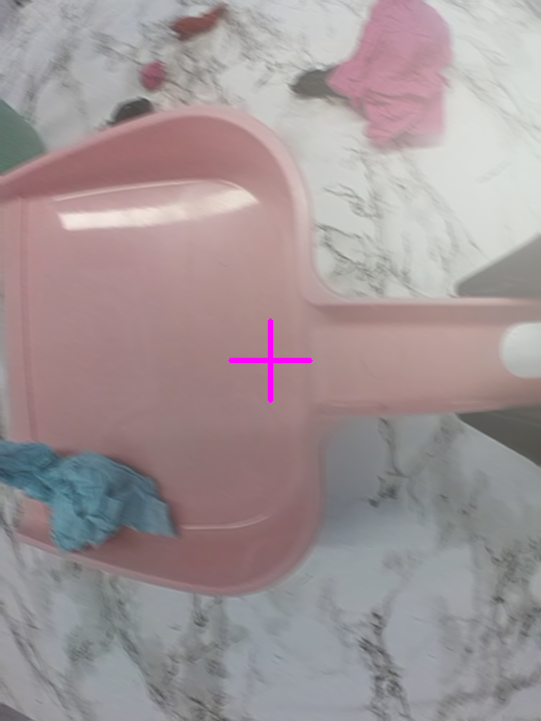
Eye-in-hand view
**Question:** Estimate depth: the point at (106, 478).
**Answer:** 0.109 m

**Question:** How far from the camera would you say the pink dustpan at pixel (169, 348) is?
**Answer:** 0.119 m

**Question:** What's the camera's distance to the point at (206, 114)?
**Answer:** 0.083 m

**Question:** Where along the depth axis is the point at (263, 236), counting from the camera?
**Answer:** 0.112 m

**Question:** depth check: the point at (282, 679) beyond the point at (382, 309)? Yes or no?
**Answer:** Yes

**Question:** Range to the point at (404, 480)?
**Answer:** 0.171 m

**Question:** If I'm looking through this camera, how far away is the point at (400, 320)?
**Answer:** 0.080 m

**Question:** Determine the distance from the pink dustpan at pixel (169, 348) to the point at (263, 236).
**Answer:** 0.046 m

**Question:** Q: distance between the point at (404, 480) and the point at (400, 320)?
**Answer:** 0.119 m

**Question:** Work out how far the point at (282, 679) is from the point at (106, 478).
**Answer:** 0.174 m

